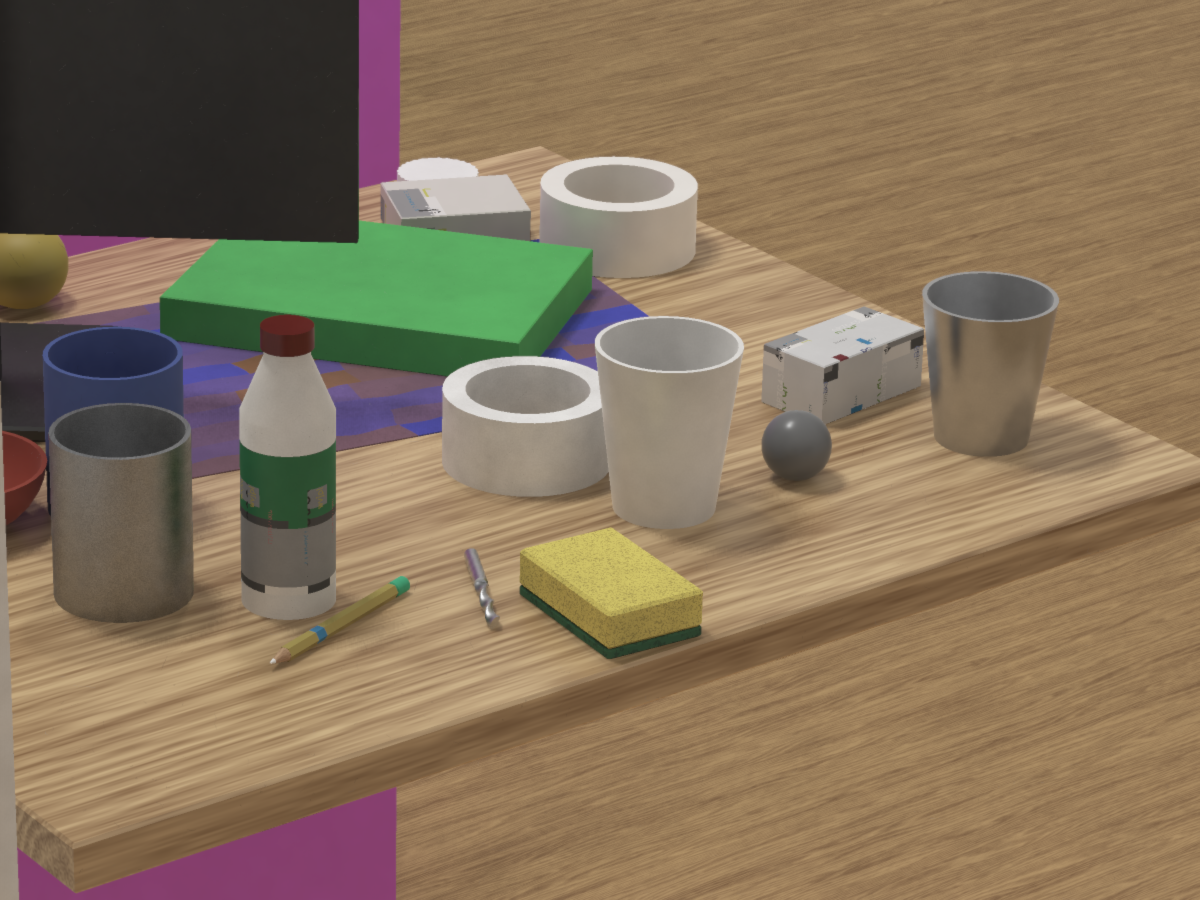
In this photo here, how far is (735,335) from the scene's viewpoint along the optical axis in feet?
8.216

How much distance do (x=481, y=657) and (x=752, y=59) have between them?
11.283 ft

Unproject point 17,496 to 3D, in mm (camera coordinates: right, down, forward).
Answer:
(-336, 27, 2445)

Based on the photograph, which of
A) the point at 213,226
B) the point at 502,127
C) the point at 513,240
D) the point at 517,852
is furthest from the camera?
the point at 502,127

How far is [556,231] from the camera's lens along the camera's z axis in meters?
2.877

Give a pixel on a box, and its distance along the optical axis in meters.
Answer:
[458,206], 2.909 meters

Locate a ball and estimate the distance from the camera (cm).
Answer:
[796, 445], 254.6 cm

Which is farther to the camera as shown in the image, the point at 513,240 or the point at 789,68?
the point at 789,68

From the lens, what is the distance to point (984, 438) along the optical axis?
2.605 m

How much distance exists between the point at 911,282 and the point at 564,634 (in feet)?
8.693

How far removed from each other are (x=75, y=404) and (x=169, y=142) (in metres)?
0.226

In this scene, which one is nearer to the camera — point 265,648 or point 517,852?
point 265,648

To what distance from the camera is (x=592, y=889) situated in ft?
11.990

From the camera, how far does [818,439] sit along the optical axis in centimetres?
255.0

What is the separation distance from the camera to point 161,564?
236.8cm

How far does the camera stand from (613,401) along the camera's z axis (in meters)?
2.478

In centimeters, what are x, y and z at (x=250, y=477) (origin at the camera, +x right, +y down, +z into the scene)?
(-19.4, 1.5, 235.5)

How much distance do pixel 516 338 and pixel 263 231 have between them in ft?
0.590

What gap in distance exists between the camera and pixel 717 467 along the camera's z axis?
250.3 cm
